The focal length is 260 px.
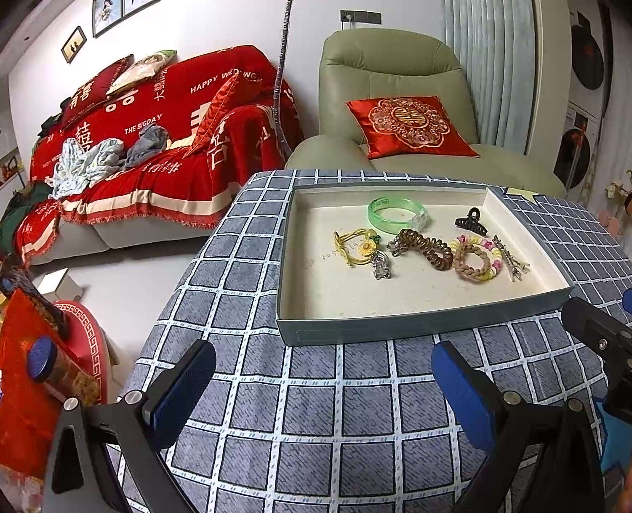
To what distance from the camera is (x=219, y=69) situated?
1094mm

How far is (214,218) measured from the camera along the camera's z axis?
2.852ft

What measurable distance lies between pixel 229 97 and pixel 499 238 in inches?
37.57

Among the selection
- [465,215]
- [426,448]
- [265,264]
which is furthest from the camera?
[465,215]

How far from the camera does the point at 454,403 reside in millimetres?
77

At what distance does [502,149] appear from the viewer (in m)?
0.811

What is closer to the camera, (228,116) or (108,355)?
(108,355)

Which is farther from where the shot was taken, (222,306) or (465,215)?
(465,215)

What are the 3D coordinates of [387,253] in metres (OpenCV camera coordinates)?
(0.073, -0.003, 0.261)

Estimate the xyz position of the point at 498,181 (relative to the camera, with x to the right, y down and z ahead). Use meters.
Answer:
(0.545, -0.234, 0.619)

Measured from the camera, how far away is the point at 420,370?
16.6 cm

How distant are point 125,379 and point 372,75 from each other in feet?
4.648

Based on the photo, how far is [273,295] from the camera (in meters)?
0.235

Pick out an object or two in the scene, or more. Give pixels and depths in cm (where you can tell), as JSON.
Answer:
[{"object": "shallow grey tray", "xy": [421, 324], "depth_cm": 17.5}, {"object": "red-covered sofa", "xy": [173, 123], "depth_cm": 119.3}, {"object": "yellow flower tie", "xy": [358, 247]}, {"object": "brown spiral hair tie", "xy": [429, 249]}, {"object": "red cushion", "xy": [409, 125], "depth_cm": 80.1}, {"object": "green bangle", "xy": [398, 215]}]

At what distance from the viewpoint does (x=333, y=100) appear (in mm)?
1015

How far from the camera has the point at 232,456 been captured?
12.7 centimetres

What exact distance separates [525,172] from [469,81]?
719 mm

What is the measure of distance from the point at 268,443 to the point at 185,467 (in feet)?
0.216
